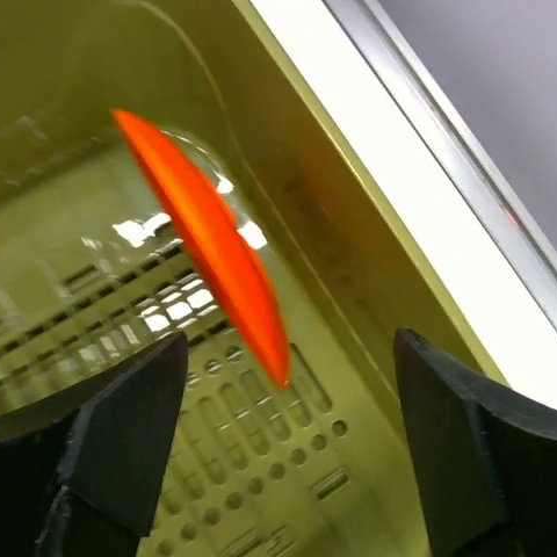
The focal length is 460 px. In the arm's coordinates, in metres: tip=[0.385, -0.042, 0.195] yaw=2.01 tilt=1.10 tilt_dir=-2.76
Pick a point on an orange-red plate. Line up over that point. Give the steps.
Orange-red plate: at (230, 267)
Going straight down, the gripper lands at: (286, 347)
Error right in the image ≈ -0.020 m
Error up in the image ≈ 0.025 m
Image right, in the arm's axes = (cos(yaw), sin(yaw)) = (cos(2.01), sin(2.01)) = (-0.425, 0.905)
Image up, in the arm's axes = (-sin(yaw), cos(yaw)) = (-0.905, -0.425)
Move = error right * image right + error up * image up = -0.020 * (-0.425, 0.905) + 0.025 * (-0.905, -0.425) = (-0.014, -0.029) m
New position = tip + move = (0.385, -0.042) + (-0.014, -0.029) = (0.371, -0.071) m
Distance to move = sqrt((-0.014)^2 + (-0.029)^2) = 0.032 m
Lined up before the move (within 0.02 m)? 0.032 >= 0.02, so no
